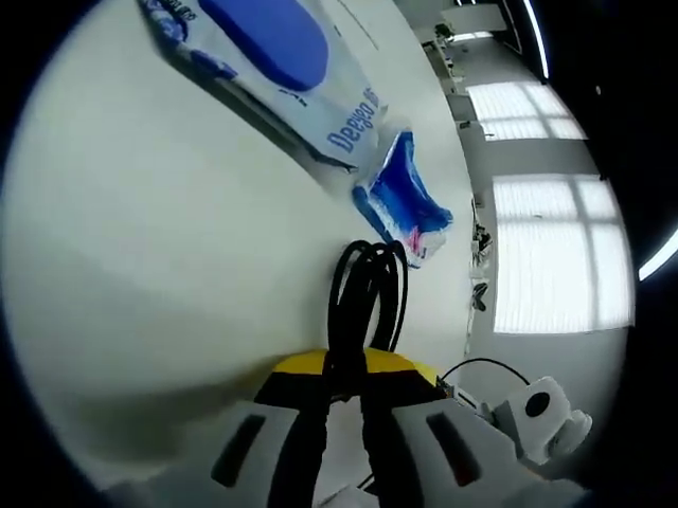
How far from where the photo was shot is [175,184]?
0.200 feet

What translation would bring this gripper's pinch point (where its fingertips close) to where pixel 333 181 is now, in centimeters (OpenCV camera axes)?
(-0.5, -9.4, 0.9)

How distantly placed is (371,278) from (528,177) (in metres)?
2.804

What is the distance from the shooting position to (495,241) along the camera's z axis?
1.873m

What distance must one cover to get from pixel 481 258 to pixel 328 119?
1396 millimetres

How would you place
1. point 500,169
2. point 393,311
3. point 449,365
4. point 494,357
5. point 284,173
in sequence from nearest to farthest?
point 284,173 < point 393,311 < point 449,365 < point 494,357 < point 500,169

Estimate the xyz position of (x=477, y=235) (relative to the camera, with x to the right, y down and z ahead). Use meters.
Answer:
(0.791, -0.095, 1.180)

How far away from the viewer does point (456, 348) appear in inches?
24.29

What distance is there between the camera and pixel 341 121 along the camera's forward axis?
0.117 m

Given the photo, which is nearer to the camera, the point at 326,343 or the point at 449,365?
the point at 326,343

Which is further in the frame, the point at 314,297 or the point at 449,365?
the point at 449,365

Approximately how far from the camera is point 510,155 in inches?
79.74

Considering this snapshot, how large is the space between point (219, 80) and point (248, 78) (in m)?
0.013

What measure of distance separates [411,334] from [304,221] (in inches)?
7.88

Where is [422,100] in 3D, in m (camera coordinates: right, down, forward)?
(0.148, -0.294, 0.343)

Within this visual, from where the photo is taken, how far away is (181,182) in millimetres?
63

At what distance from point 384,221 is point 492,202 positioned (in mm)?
2469

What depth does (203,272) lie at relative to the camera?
0.235ft

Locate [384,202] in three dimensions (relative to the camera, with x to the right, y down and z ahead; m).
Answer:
(0.030, -0.039, 0.175)

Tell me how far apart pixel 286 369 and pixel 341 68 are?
0.615ft

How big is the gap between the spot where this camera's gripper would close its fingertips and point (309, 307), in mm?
28

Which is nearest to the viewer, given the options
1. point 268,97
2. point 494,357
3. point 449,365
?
point 268,97

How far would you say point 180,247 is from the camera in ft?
0.210

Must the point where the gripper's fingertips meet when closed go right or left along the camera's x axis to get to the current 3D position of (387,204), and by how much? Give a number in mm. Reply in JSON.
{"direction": "right", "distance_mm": 36}

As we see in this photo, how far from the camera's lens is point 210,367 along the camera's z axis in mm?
69

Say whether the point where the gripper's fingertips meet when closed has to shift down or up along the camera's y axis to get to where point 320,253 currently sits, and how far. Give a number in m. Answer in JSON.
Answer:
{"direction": "up", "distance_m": 0.049}

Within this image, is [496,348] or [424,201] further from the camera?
[496,348]
